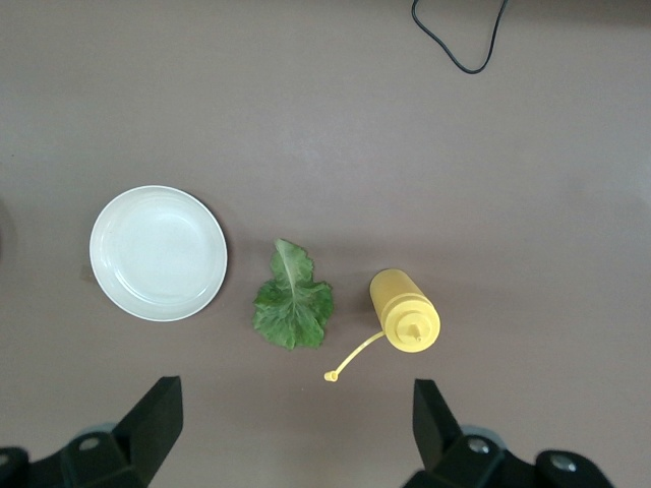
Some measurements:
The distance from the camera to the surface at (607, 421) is sixty-three centimetres.
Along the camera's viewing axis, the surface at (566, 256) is fifty-nine centimetres out.
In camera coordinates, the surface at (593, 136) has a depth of fifty-six centimetres.
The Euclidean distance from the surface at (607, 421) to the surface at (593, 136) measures forty-five centimetres.
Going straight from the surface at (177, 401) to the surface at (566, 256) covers sixty-one centimetres.
